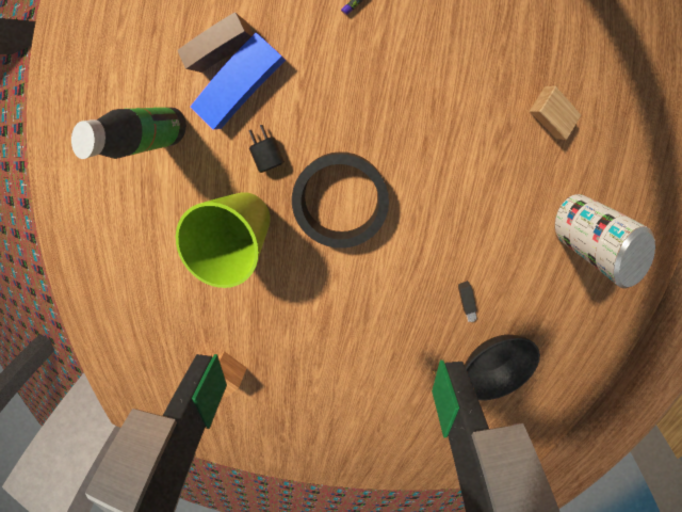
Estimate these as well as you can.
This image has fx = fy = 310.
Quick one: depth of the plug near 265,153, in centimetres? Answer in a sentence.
The camera's distance to the plug near 265,153 comes out to 28.3 centimetres.
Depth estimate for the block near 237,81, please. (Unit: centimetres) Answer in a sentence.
Relative to the camera, the block near 237,81 sits at a depth of 25.2 centimetres.
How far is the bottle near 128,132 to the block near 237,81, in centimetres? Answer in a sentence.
The 3D distance between the bottle near 128,132 and the block near 237,81 comes to 11.3 centimetres.
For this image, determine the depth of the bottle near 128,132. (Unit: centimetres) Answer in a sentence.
From where the picture was taken, the bottle near 128,132 is about 19.9 centimetres away.
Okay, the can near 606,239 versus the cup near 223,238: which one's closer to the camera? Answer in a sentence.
In this photo, of the can near 606,239 and the cup near 223,238, the one closer to the camera is the can.
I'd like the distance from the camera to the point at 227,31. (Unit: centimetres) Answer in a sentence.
The estimated depth of the point at 227,31 from the camera is 21.8 centimetres.
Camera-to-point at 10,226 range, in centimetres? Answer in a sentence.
The estimated depth of the point at 10,226 from the camera is 130.2 centimetres.
